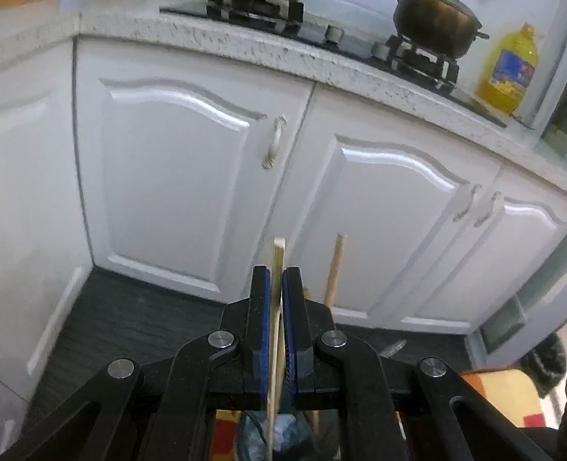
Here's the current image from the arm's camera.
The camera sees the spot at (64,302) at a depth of 677 mm.
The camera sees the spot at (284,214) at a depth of 677 mm.
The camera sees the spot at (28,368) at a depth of 502 mm.
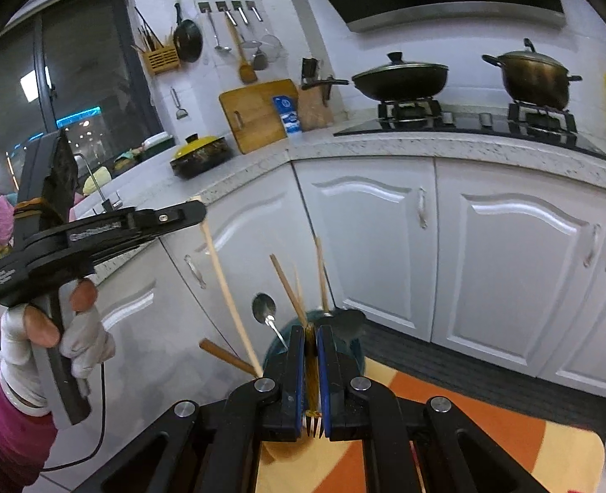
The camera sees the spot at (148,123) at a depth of 982 mm.
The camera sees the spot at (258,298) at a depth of 278 mm.
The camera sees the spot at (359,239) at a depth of 794 mm.
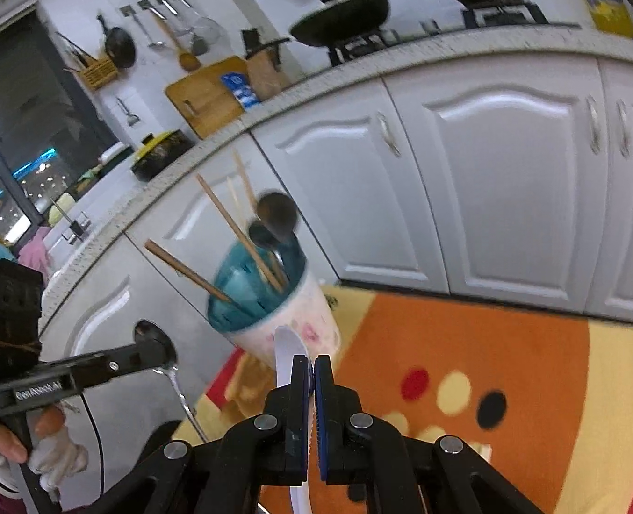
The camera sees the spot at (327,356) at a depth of 115 mm.
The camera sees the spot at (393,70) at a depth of 459 mm.
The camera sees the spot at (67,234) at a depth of 756 mm.
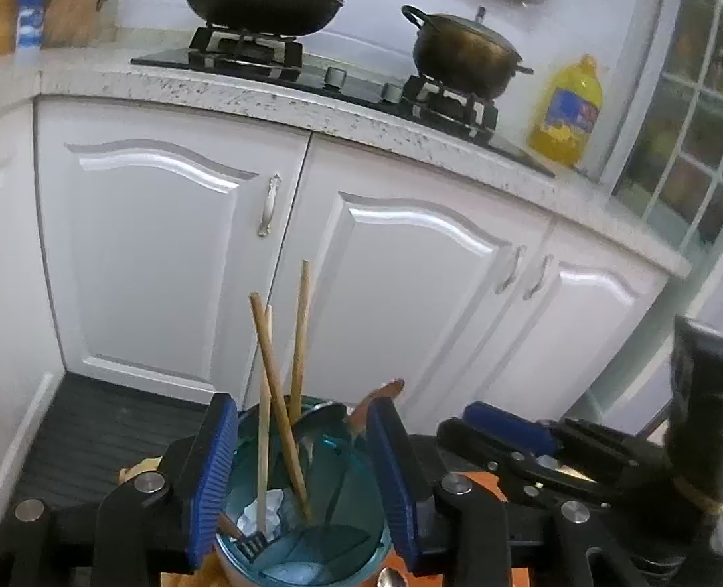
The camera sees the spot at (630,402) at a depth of 894 mm.
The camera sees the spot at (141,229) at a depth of 604 mm.
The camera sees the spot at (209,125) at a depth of 521 mm.
